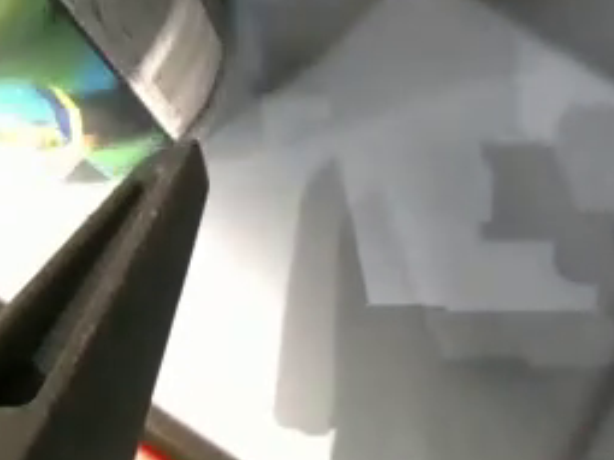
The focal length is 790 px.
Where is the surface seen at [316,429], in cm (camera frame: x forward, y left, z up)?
(17.6, -0.3, -4.4)

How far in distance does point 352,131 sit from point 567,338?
0.229 feet

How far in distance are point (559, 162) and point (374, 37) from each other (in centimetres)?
5.5

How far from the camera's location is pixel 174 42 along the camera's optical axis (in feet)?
0.506

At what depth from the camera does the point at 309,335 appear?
18.0 cm

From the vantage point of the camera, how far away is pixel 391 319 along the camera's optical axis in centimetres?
17.8

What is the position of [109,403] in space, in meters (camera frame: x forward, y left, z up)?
(0.097, 0.022, -0.020)

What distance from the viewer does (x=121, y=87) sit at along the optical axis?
14.5 cm

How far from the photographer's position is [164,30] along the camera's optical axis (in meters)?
0.148

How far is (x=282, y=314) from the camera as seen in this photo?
18.2 cm

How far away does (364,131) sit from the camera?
18.8 cm

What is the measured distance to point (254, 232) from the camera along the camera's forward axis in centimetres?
18.6

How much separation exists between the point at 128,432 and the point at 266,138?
0.329ft

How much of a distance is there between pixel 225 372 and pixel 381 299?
0.123 ft

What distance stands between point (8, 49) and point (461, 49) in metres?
0.109

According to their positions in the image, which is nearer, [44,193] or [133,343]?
[133,343]

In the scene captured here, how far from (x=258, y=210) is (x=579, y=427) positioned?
88mm

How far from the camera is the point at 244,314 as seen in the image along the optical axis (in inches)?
7.20

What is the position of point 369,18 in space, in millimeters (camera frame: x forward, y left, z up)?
(194, -16, 52)

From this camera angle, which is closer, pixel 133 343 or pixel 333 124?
pixel 133 343
